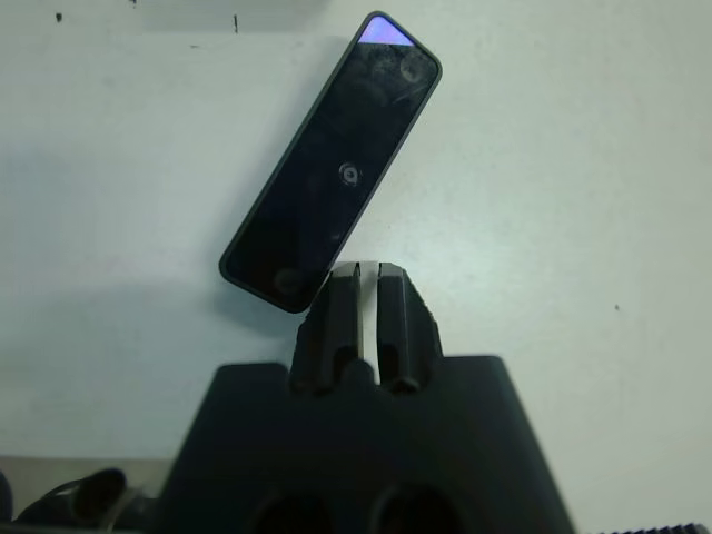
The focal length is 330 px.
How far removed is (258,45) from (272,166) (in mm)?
36

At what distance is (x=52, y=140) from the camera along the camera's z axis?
0.292ft

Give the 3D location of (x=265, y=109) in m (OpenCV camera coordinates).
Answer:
(-0.032, -0.055, 0.103)

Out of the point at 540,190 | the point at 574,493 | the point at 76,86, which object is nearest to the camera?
the point at 76,86

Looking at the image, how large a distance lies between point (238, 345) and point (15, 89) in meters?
0.094

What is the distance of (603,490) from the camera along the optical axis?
16.6 centimetres

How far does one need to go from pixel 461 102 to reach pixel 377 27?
0.039 meters

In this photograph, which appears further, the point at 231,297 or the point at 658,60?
the point at 658,60

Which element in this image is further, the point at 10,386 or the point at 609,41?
the point at 609,41

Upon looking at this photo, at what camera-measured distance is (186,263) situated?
0.335ft

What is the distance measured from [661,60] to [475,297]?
142 mm

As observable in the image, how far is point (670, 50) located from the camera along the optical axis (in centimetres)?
14.6

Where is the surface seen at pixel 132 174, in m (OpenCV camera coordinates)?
(-0.068, -0.033, 0.096)

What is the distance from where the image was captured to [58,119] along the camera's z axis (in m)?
0.089

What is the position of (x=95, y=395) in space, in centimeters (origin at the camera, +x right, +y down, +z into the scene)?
(-8.2, 3.3, 9.8)

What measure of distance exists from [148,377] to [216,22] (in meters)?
0.110

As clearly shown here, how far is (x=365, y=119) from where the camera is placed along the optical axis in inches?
4.10

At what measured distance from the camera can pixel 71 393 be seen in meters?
0.097

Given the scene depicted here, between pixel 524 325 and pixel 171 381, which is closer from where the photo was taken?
pixel 171 381

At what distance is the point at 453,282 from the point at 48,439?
0.465 ft

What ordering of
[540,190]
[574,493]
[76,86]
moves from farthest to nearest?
[574,493], [540,190], [76,86]

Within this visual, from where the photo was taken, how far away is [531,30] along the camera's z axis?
0.126 m

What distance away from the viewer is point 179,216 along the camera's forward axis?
0.328 ft
